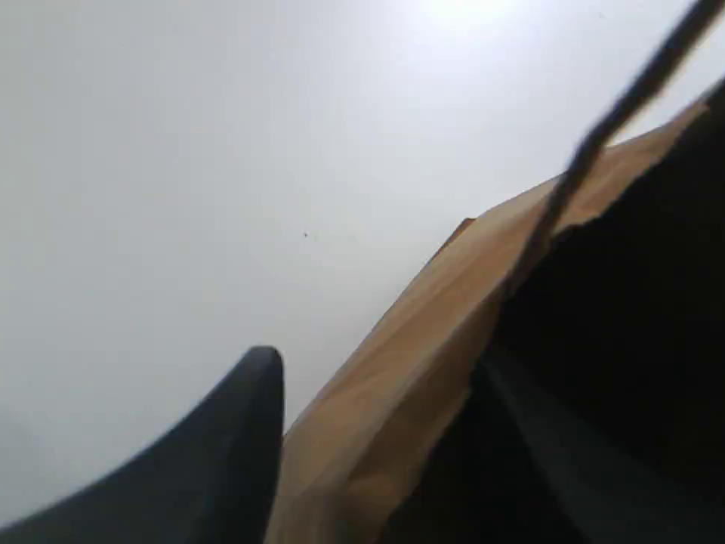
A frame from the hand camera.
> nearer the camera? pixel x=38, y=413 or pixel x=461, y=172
Pixel x=38, y=413 sits closer.
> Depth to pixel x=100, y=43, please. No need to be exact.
Estimated at 39 centimeters.
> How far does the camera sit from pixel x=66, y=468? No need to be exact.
The camera is 34 centimeters from pixel x=66, y=468.
